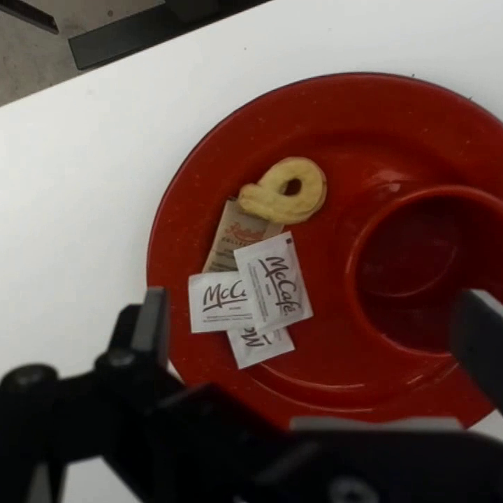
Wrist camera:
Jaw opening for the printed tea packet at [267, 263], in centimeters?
3.8 cm
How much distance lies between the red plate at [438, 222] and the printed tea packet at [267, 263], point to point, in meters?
0.109 m
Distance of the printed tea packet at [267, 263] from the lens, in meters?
0.343 m
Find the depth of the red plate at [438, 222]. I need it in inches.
12.5 in
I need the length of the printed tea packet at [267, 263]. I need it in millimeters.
60 mm
